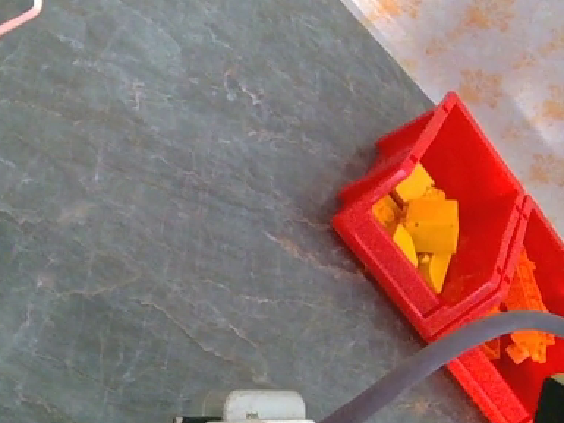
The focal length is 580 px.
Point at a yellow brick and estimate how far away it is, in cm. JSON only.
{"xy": [431, 221], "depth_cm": 46.8}
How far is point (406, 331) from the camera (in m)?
0.472
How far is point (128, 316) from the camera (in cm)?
32.8
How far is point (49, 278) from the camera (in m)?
0.309
